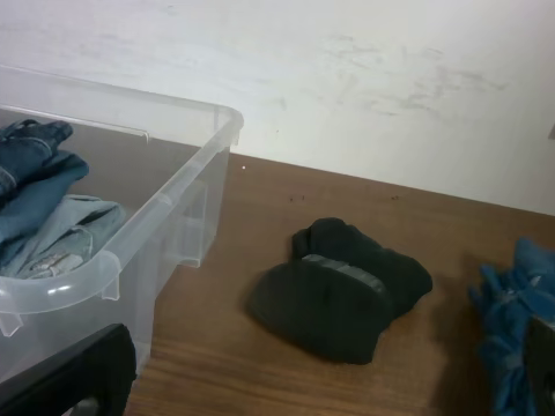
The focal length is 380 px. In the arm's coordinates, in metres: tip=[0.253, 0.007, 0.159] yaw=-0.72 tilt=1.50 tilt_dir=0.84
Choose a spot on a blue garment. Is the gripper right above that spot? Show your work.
Blue garment: at (550, 289)
Where the gripper would land: below the picture
Gap right in the picture ≈ 0.244 m
Gap up in the picture ≈ 0.202 m
Picture right, in the arm's axes = (cos(yaw), sin(yaw)) = (cos(-0.72), sin(-0.72)) = (0.752, -0.659)
Picture up, in the arm's axes = (-sin(yaw), cos(yaw)) = (0.659, 0.752)
Move = gap right * picture right + gap up * picture up = 0.244 * (0.752, -0.659) + 0.202 * (0.659, 0.752) = (0.317, -0.009) m
New position = tip + move = (0.253, 0.007) + (0.317, -0.009) = (0.570, -0.002) m
Distance to move = sqrt(0.317^2 + (-0.009)^2) = 0.317 m
Lined up (within 0.02 m)? 0.317 >= 0.02, so no
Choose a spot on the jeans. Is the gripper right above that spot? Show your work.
Jeans: at (67, 224)
Where the gripper would land: below the picture
Gap right in the picture ≈ -0.179 m
Gap up in the picture ≈ 0.184 m
Picture right, in the arm's axes = (cos(yaw), sin(yaw)) = (cos(-0.72), sin(-0.72)) = (0.752, -0.659)
Picture up, in the arm's axes = (-sin(yaw), cos(yaw)) = (0.659, 0.752)
Move = gap right * picture right + gap up * picture up = -0.179 * (0.752, -0.659) + 0.184 * (0.659, 0.752) = (-0.013, 0.256) m
New position = tip + move = (0.253, 0.007) + (-0.013, 0.256) = (0.240, 0.263) m
Distance to move = sqrt((-0.013)^2 + 0.256^2) = 0.256 m
Lined up (within 0.02 m)? 0.256 >= 0.02, so no
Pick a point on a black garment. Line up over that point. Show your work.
Black garment: at (332, 238)
Where the gripper would land: below the picture
Gap right in the picture ≈ 0.042 m
Gap up in the picture ≈ 0.258 m
Picture right, in the arm's axes = (cos(yaw), sin(yaw)) = (cos(-0.72), sin(-0.72)) = (0.752, -0.659)
Picture up, in the arm's axes = (-sin(yaw), cos(yaw)) = (0.659, 0.752)
Move = gap right * picture right + gap up * picture up = 0.042 * (0.752, -0.659) + 0.258 * (0.659, 0.752) = (0.202, 0.166) m
New position = tip + move = (0.253, 0.007) + (0.202, 0.166) = (0.455, 0.173) m
Distance to move = sqrt(0.202^2 + 0.166^2) = 0.261 m
Lined up before the move (within 0.02 m)? 0.261 >= 0.02, so no
